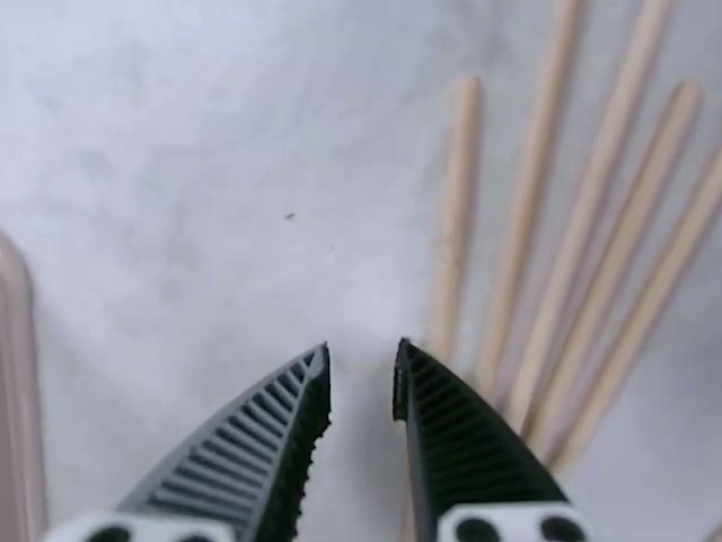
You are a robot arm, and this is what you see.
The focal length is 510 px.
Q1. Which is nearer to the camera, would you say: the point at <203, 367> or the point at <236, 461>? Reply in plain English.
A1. It looks like the point at <236, 461> is nearer.

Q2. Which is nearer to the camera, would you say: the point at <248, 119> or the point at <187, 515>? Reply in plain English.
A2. It looks like the point at <187, 515> is nearer.

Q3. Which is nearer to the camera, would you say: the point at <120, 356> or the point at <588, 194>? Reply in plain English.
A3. It looks like the point at <588, 194> is nearer.

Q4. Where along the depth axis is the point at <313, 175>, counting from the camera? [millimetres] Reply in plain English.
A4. The camera is 122 mm from the point at <313, 175>.

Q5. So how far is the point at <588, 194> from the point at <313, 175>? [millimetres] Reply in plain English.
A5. Looks like 63 mm.

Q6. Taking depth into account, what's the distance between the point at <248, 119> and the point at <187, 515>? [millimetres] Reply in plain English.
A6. Roughly 85 mm.

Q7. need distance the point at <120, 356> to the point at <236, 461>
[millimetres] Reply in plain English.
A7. Around 75 mm, point to point.

